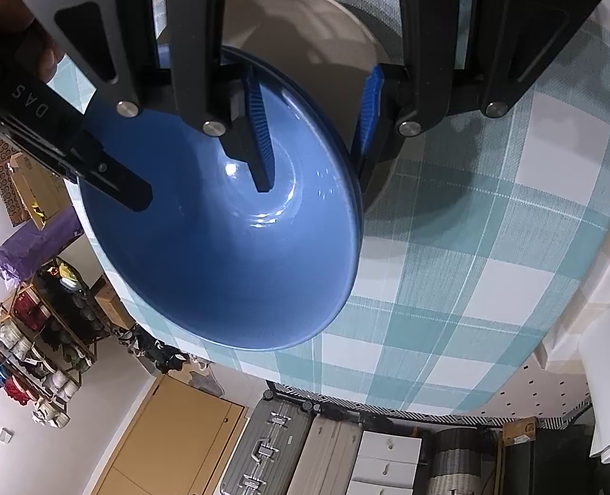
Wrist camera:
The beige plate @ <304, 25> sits 16.4 cm from the camera.
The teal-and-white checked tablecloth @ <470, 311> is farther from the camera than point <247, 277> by 8.7 cm.
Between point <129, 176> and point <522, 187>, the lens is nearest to point <129, 176>.
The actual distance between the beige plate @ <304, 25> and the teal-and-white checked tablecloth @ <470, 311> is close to 31.7 cm.
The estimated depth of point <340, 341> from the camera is 37.4 cm.
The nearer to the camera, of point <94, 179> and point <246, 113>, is point <246, 113>.
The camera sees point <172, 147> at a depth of 16.7 cm.
